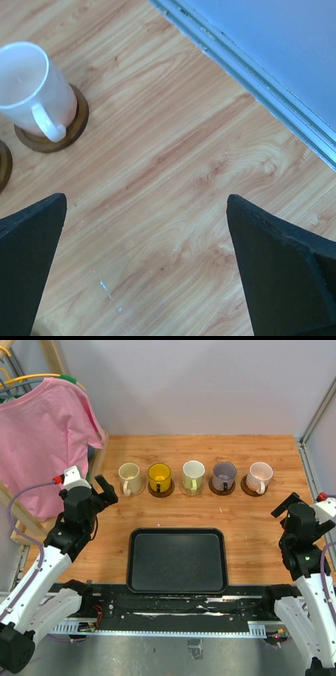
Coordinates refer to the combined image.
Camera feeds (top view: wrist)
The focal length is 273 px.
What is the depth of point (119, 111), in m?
0.381
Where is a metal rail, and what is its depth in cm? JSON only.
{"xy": [271, 98], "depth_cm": 36.3}
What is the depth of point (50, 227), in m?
0.130
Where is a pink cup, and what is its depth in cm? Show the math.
Location: (26, 84)
Opposite edges: (10, 119), (51, 61)
Size in the image = √((51 − 10)² + (119 − 61)²) = 71 px
True size ≈ 8.3 cm
Depth = focal length × true size / size in the image = 273 × 8.3 / 71 = 31.9 cm
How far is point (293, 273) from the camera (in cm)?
7.9
